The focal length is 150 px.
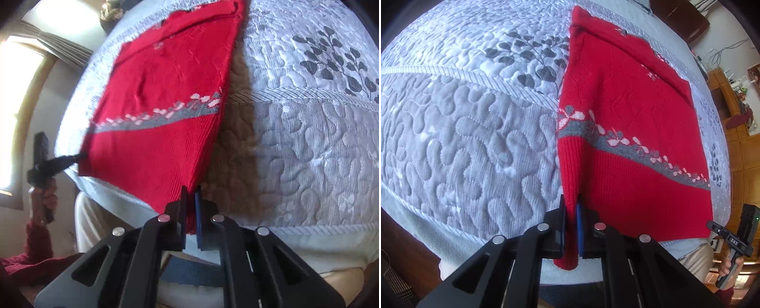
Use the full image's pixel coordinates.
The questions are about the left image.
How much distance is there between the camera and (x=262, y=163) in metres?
0.140

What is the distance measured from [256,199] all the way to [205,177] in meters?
0.066

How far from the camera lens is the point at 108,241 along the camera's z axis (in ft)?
0.190

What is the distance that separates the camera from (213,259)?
15.2 centimetres

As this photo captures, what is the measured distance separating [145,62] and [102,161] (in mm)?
256

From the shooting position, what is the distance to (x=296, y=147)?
0.122m

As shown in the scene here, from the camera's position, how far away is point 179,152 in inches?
6.91

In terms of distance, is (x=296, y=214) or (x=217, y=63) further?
(x=217, y=63)

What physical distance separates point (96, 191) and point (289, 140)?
40.6 cm

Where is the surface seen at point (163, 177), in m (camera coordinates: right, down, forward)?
(-0.034, 0.028, 0.183)

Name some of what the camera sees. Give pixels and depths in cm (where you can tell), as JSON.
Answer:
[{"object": "sweater", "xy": [161, 100], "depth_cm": 22.4}, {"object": "bedspread", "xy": [308, 130], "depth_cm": 11.5}, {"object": "curtain", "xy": [66, 46]}, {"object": "dark red cloth", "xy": [28, 263]}]

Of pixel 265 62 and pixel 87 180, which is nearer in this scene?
pixel 265 62

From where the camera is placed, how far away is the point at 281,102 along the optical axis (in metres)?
0.133

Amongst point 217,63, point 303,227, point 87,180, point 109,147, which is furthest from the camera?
point 87,180

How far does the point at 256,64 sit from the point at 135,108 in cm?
22.0

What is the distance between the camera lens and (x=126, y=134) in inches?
9.75

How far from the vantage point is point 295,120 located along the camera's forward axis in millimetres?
124

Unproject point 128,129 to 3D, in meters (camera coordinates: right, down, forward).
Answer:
(-0.113, -0.048, 0.248)
